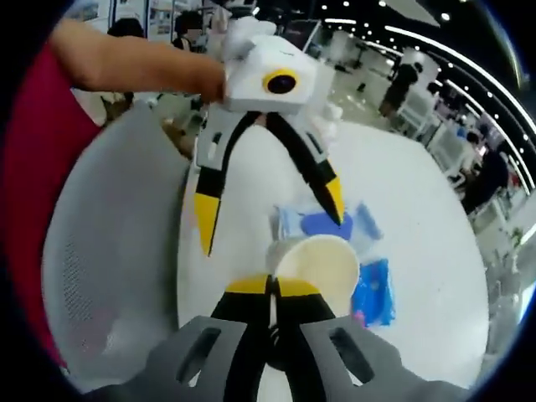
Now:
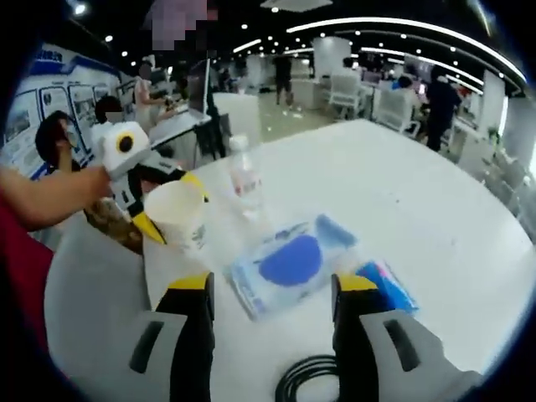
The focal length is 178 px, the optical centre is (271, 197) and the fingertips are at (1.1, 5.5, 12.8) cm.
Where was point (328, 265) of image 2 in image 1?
[354, 246]
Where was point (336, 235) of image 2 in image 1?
[368, 224]
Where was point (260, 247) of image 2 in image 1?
[308, 203]
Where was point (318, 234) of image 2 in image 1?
[355, 216]
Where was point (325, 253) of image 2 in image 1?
[355, 234]
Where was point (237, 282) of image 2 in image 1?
[281, 223]
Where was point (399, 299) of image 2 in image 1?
[387, 303]
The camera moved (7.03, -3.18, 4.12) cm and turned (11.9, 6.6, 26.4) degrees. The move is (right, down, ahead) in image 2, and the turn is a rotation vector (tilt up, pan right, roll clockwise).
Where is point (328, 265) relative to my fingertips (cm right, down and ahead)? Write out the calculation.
Match in image 1: (354, 246)
Lens distortion: too large to triangulate
Depth ≈ 27.0 cm
Right of the camera ≈ 9.5 cm
Down from the camera ≈ 11.4 cm
From the fingertips = (right, down, depth) - fingertips = (9.5, 11.4, 27.0) - (1.1, 5.5, 12.8) = (8.4, 5.9, 14.2) cm
If I closed now, would that point be between the fingertips? no
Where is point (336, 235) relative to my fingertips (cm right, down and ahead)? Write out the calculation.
Match in image 1: (368, 224)
Lens distortion: too large to triangulate
Depth ≈ 30.3 cm
Right of the camera ≈ 11.7 cm
Down from the camera ≈ 6.9 cm
From the fingertips = (right, down, depth) - fingertips = (11.7, 6.9, 30.3) - (1.1, 5.5, 12.8) = (10.6, 1.4, 17.5) cm
If I closed now, would that point be between the fingertips? no
